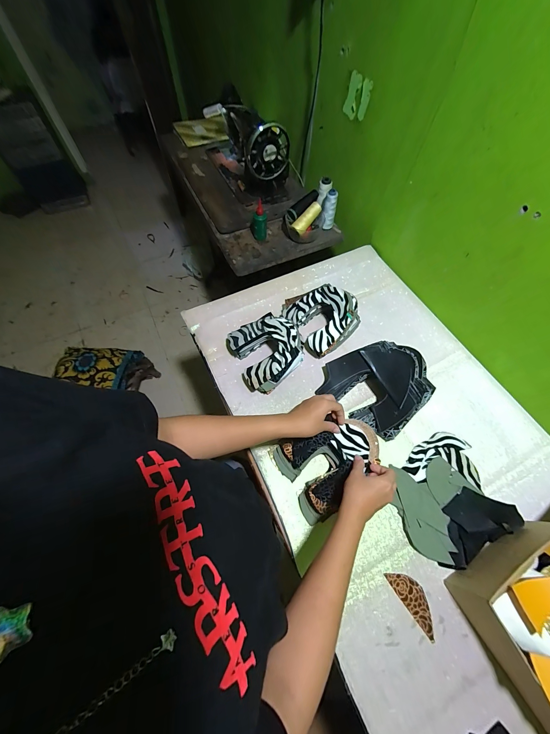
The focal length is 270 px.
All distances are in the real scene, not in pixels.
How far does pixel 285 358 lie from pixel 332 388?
128 millimetres

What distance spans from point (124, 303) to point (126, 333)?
0.727 ft

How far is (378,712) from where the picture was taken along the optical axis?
15.67 inches

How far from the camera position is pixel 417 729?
389mm

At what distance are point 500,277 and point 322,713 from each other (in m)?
1.41

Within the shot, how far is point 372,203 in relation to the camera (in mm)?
801

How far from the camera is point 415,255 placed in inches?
29.25

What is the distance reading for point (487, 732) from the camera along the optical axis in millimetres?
381

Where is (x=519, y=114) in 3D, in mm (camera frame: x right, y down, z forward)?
(390, -402, 426)

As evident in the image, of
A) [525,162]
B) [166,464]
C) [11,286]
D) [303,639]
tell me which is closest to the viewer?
[166,464]

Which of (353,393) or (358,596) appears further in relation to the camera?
(353,393)

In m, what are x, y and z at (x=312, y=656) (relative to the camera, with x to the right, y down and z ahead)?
(0.039, 0.300, 0.277)

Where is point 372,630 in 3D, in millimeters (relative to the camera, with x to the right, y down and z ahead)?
(160, 430, 437)

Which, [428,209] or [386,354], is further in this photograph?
[428,209]

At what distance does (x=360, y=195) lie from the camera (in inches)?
32.58

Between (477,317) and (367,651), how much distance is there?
0.69 meters

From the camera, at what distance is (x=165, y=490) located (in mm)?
198

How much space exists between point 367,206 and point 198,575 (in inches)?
37.84

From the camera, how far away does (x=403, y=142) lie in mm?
642

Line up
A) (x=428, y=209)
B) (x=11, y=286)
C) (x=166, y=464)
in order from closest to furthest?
(x=166, y=464)
(x=428, y=209)
(x=11, y=286)

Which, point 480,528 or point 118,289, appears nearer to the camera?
point 480,528

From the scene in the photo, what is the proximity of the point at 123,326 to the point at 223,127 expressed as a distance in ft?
3.54

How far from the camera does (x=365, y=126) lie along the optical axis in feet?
2.35
